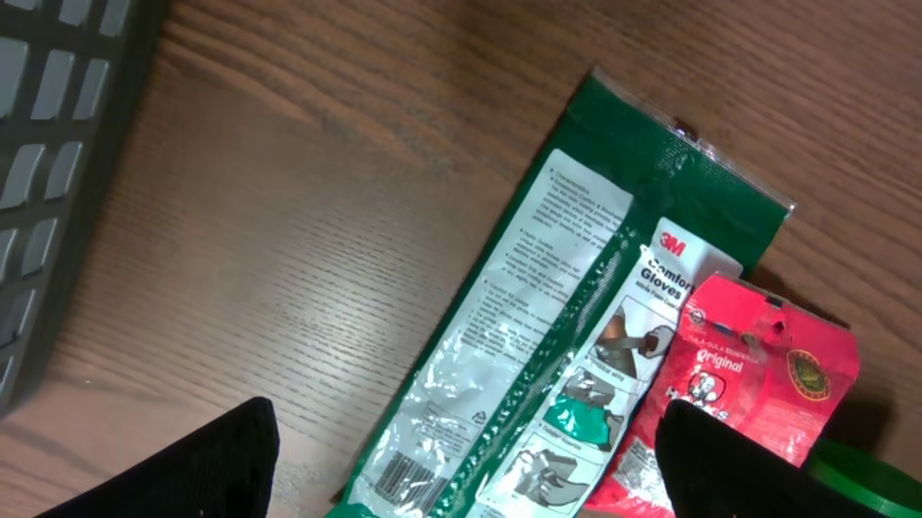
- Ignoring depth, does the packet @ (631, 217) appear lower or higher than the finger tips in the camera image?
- higher
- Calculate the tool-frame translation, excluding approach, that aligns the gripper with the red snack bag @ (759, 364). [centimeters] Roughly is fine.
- 16 cm to the right, 9 cm down
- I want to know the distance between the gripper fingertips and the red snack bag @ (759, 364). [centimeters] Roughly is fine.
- roughly 22 cm
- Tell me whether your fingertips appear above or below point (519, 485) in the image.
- above
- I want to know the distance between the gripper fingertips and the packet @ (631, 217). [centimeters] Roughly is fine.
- roughly 19 cm
